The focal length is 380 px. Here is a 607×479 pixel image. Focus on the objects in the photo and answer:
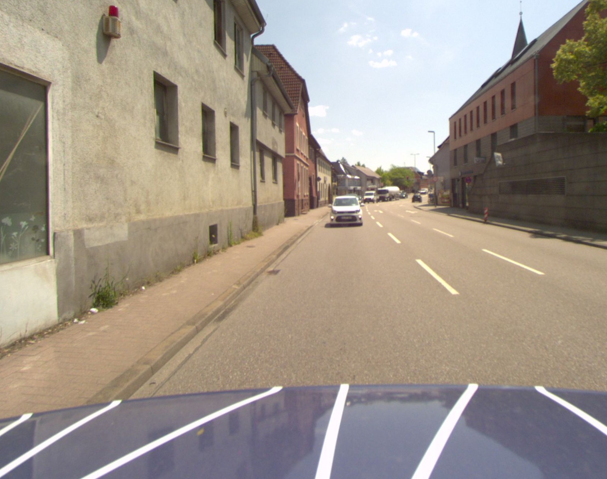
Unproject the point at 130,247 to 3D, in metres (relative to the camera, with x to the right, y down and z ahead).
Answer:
(-2.46, 0.08, 5.89)

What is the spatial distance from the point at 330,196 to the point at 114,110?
51.8m

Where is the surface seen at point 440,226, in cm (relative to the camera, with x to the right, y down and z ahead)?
(702, -69, 1871)

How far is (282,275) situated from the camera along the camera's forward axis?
27.1 ft

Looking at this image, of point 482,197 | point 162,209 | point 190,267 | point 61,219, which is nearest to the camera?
point 61,219

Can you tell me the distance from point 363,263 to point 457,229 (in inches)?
366

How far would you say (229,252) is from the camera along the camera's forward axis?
10450 mm

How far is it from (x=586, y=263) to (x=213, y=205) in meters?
9.01

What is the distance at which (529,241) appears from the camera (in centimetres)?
1276

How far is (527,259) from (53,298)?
9.36 meters

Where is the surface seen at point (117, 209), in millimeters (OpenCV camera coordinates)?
(-2532, -440, 5576)

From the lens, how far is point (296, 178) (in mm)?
24942

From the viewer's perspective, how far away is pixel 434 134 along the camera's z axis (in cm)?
3847

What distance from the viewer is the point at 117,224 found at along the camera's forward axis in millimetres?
5608

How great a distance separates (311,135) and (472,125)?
14.5m

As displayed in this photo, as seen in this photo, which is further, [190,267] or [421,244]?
[421,244]

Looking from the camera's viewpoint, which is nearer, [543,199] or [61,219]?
[61,219]

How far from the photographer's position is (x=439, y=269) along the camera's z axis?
813 cm

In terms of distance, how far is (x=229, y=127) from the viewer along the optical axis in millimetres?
10795

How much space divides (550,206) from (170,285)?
15810 mm

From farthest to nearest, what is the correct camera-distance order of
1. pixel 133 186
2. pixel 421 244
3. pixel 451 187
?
pixel 451 187, pixel 421 244, pixel 133 186

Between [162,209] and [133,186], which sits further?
[162,209]

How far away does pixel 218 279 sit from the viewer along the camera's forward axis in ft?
24.2
